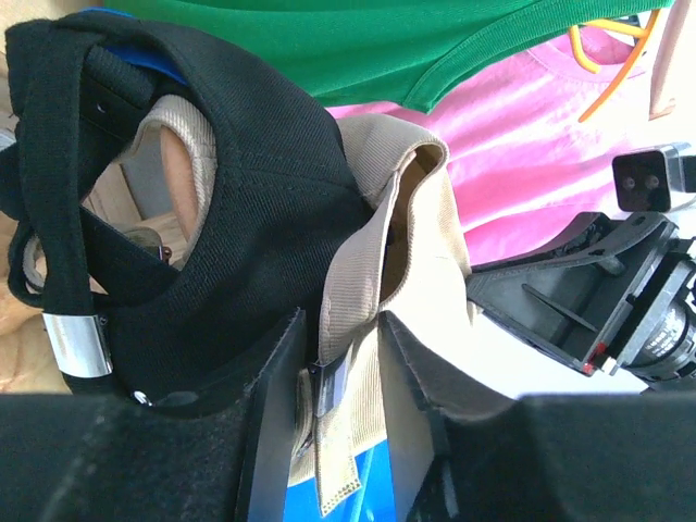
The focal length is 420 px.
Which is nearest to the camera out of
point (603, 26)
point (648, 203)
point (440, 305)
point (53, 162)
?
point (53, 162)

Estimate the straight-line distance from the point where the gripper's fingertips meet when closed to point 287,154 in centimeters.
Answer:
6.1

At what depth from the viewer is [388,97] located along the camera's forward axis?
385 mm

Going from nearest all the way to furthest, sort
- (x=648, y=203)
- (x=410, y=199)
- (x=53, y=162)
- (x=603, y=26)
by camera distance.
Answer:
(x=53, y=162) → (x=410, y=199) → (x=648, y=203) → (x=603, y=26)

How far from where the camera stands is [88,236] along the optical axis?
0.129m

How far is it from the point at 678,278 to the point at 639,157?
0.087 m

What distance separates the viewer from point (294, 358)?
0.320 feet

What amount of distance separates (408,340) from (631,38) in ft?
1.514

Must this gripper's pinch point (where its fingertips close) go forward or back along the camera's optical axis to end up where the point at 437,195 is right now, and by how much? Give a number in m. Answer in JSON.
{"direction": "forward", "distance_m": 0.045}

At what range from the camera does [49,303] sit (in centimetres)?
12.7

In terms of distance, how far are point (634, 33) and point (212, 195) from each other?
349mm

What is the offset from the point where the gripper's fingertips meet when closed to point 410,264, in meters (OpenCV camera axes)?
(0.026, -0.019, 0.010)

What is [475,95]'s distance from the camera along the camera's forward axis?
17.09 inches

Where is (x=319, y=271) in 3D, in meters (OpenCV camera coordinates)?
(-0.012, 0.002, 0.156)

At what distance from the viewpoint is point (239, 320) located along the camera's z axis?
142mm

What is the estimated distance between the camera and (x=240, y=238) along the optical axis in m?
0.138

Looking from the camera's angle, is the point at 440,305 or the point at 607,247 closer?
the point at 440,305

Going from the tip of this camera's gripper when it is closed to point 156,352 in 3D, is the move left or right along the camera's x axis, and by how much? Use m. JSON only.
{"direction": "left", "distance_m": 0.059}

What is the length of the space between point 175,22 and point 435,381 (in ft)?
1.321

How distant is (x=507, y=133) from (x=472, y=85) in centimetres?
6.1

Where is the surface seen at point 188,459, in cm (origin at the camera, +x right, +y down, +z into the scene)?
(-1.3, 1.5, 3.2)

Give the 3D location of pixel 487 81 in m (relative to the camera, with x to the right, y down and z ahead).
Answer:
(0.140, -0.190, 0.429)

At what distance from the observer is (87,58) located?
13.2cm

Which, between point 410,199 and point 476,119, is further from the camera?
point 476,119

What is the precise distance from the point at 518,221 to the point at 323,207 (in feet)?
1.177

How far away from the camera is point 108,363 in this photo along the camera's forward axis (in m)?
0.136
